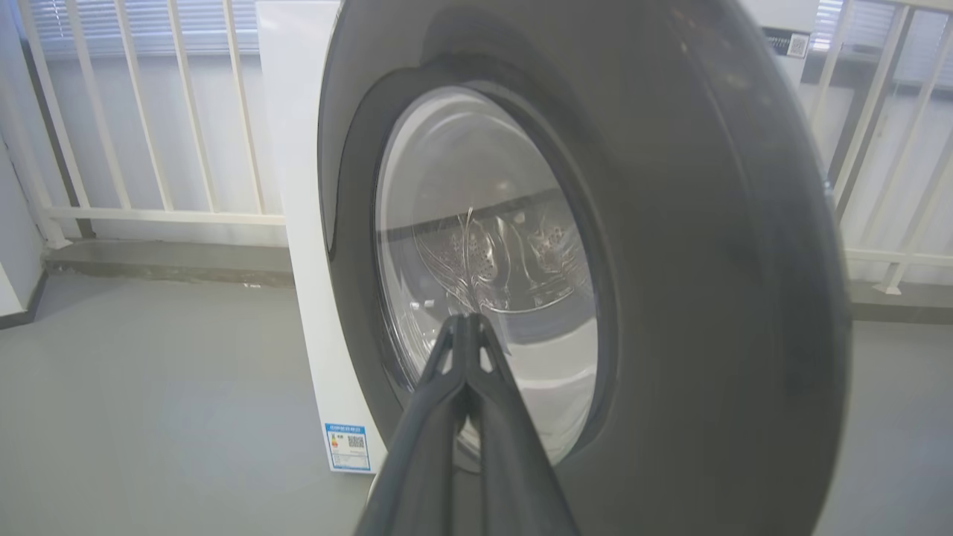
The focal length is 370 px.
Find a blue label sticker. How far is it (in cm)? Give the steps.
Location: (345, 436)
Endpoints: (329, 449), (366, 444)
Apparent size = √((366 − 329)² + (449 − 444)²) = 37 px
Physical size ≈ 6.3 cm
Depth = focal length × physical size / apparent size = 370 × 6.3 / 37 = 63.0 cm
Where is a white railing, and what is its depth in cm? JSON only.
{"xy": [84, 209], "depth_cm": 116.4}
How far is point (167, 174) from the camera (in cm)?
115.4
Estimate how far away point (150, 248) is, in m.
1.28
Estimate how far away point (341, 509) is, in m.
0.58
